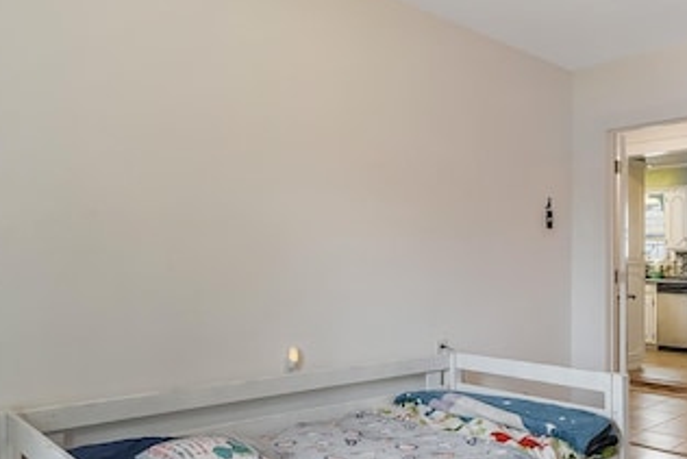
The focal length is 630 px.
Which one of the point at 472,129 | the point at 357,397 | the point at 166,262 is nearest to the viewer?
the point at 166,262

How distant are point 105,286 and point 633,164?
17.7 feet

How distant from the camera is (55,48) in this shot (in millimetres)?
2307

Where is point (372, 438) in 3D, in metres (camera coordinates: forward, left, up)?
(2.38, -0.12, -0.80)

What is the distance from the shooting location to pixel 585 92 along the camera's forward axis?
405 cm

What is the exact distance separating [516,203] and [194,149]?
2.00m

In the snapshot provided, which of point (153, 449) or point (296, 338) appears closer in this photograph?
point (153, 449)

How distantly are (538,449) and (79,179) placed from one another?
1823mm

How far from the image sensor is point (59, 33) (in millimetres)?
2314

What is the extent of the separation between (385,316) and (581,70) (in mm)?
2259

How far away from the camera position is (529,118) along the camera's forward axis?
385 cm

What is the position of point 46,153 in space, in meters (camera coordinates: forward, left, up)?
(2.27, 0.93, 0.24)

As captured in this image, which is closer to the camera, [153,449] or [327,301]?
[153,449]

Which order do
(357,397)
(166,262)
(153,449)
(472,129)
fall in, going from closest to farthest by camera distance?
(153,449), (166,262), (357,397), (472,129)

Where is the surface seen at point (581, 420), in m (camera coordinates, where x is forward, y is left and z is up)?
(2.31, -0.93, -0.75)

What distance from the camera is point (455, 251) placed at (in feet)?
11.1

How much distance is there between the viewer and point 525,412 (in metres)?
2.49

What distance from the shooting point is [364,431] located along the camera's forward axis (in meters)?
2.48

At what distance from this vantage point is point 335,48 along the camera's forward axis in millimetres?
2957

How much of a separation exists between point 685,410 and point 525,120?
2.68 m

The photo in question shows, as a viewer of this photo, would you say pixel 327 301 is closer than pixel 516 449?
No

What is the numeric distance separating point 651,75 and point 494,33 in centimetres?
103

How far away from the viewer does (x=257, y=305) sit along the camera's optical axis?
267 centimetres
